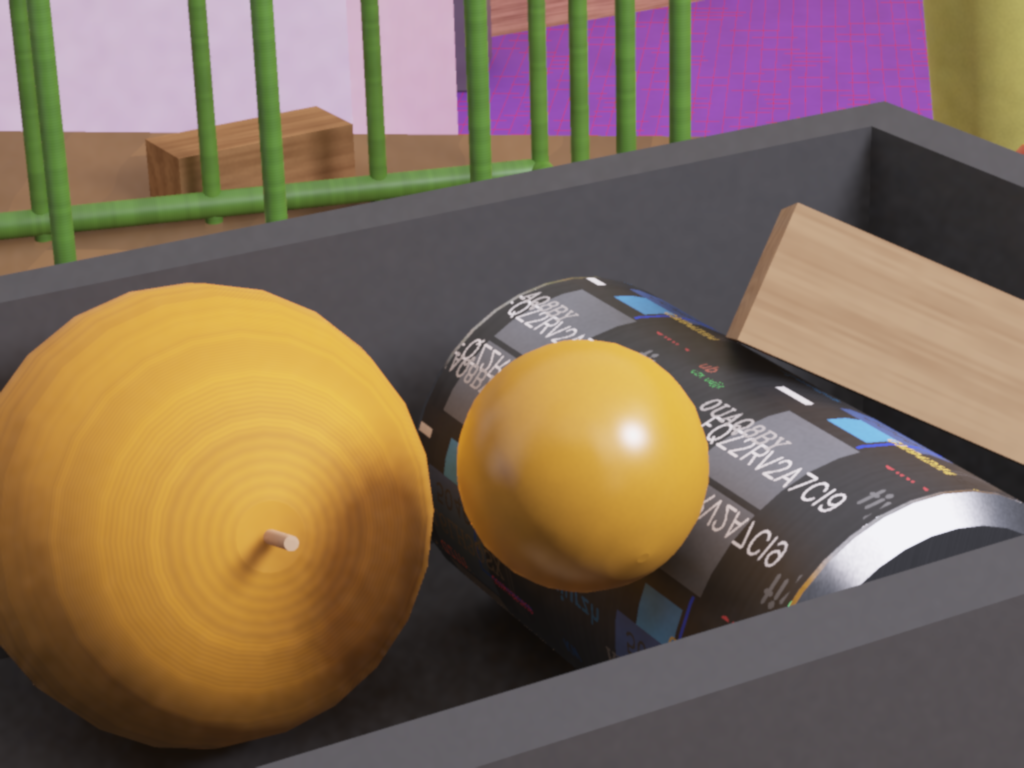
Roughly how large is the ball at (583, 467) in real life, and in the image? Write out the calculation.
True span ≈ 3.9 cm
Edge pixels: (583, 340), (583, 591)
Span in the image = 591 - 340 = 251 px
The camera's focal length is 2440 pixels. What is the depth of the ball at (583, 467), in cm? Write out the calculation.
Distance = focal length * true span / span in the image = 2440 * 3.9 / 251 = 37.9 cm
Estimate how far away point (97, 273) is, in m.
0.460
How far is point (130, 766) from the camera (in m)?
0.434
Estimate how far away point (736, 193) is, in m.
0.521
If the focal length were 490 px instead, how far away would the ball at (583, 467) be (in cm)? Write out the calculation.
Distance = focal length * true span / span in the image = 490 * 3.9 / 251 = 7.6 cm
